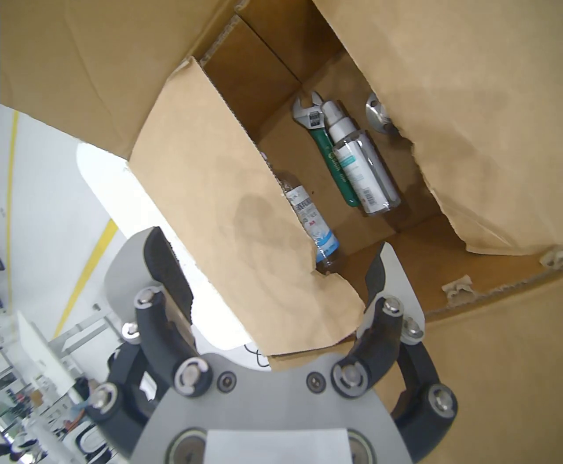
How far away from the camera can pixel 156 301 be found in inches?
2.98

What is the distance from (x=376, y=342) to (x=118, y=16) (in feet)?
0.658

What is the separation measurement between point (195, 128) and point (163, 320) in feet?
0.433

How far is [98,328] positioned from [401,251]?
2.723 metres

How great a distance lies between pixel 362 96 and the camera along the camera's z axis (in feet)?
0.725

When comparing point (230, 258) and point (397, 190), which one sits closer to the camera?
point (230, 258)

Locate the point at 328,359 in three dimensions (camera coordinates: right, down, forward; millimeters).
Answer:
(17, 37, 61)

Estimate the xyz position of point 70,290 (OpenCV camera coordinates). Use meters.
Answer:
(-2.127, 0.576, 2.074)

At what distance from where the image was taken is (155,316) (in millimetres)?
72

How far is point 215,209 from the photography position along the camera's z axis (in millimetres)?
166

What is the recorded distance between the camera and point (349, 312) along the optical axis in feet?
0.501

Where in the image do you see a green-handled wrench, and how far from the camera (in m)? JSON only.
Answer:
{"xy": [324, 140], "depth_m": 0.243}

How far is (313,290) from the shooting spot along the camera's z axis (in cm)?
15.5

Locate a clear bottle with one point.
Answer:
(366, 170)

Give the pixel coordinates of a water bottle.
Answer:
(312, 214)

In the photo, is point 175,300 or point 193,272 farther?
point 193,272

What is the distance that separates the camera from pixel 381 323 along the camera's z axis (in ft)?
0.249

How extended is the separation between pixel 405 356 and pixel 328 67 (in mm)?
275

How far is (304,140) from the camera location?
0.866 feet
